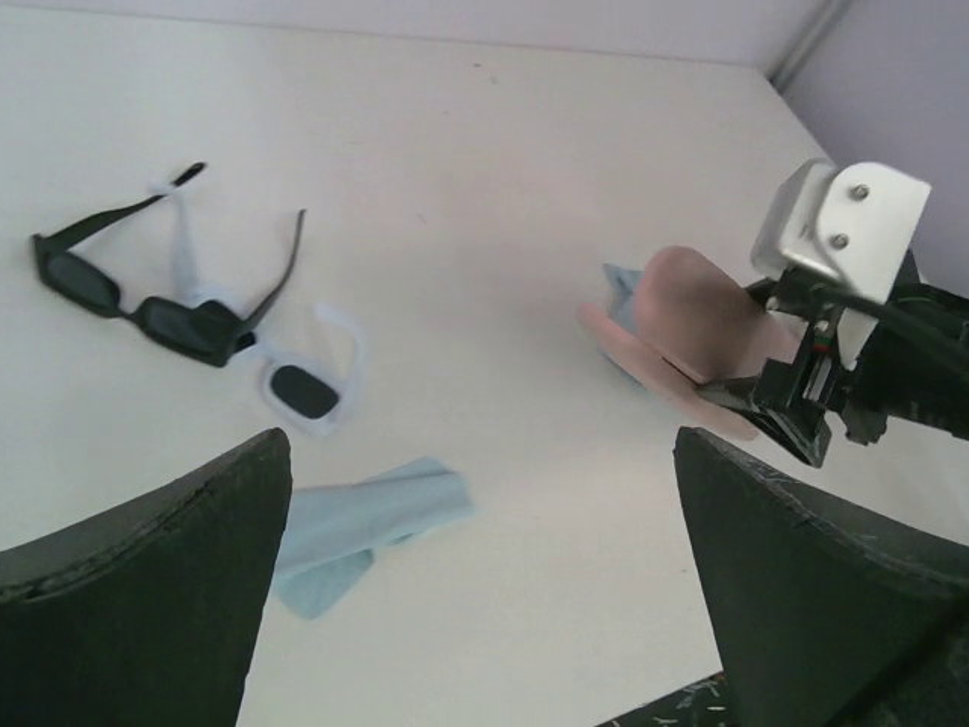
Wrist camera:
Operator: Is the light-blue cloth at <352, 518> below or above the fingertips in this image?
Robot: below
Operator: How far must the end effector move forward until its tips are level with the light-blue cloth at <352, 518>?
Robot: 11.2 cm
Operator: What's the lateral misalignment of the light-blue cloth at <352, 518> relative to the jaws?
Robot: left by 8.8 cm
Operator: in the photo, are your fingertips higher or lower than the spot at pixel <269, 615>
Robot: higher
